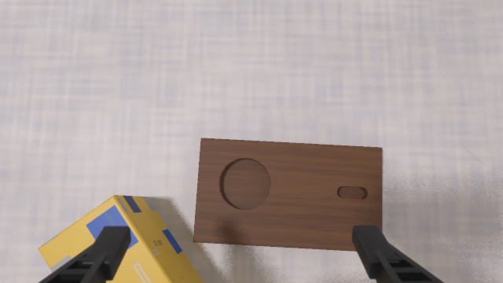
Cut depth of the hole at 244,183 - 0.8 cm
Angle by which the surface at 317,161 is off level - 0 degrees
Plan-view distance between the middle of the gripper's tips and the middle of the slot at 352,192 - 6.8 cm
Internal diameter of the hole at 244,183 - 3.3 cm
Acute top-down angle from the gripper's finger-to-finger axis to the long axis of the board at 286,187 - 3 degrees
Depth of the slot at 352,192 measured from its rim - 0.8 cm
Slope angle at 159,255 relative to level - 90 degrees
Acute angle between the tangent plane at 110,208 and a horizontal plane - 0 degrees
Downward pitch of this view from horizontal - 81 degrees
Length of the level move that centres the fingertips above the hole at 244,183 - 2.3 cm
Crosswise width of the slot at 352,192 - 0.8 cm
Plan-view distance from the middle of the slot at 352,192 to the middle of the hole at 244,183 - 6.8 cm
